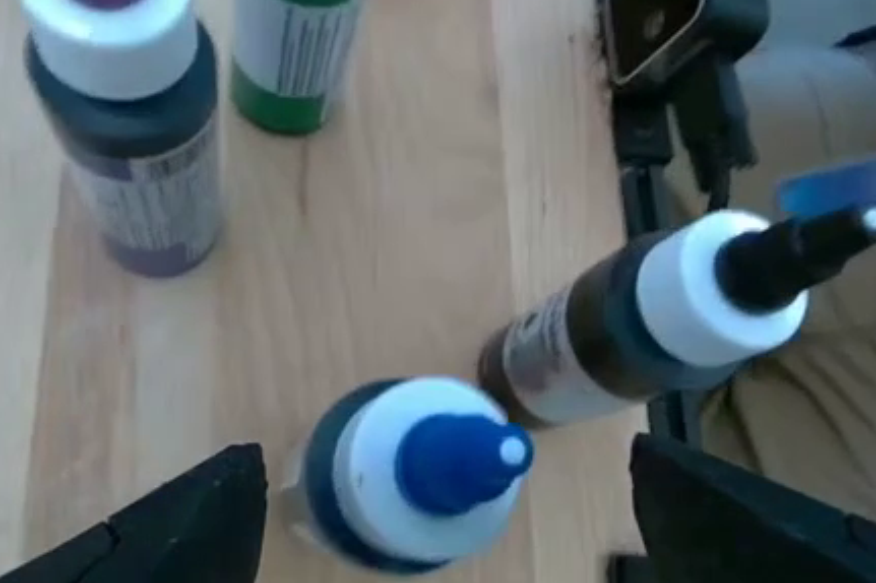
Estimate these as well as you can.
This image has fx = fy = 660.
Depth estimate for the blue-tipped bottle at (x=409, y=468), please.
9.3 cm

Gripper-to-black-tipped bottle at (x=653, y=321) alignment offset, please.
Right: 4.2 cm, up: 1.5 cm

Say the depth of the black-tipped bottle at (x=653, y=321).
12.7 cm

